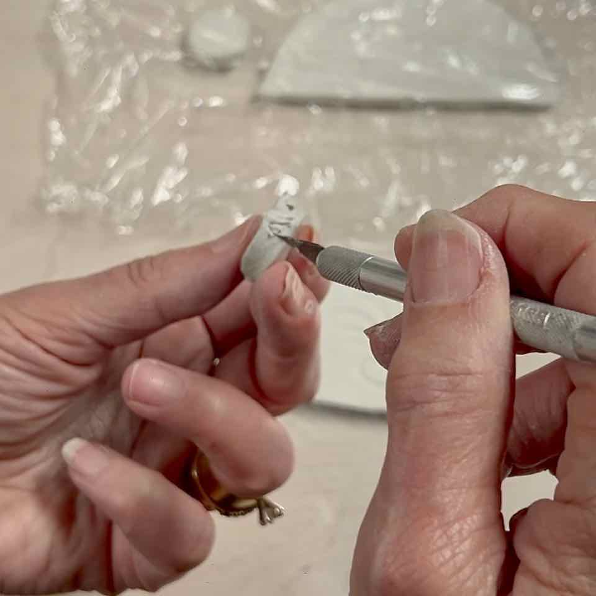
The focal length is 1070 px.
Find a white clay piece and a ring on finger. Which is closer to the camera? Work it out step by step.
White clay piece: at (269, 239), depth ≈ 22.3 cm
Ring on finger: at (225, 497), depth ≈ 24.7 cm
Comparison: 22.3 < 24.7
Closer to the camera: white clay piece
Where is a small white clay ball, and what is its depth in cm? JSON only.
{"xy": [218, 39], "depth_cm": 33.8}
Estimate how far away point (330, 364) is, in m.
0.28
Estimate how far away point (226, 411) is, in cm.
22.7
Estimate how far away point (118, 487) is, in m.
0.23
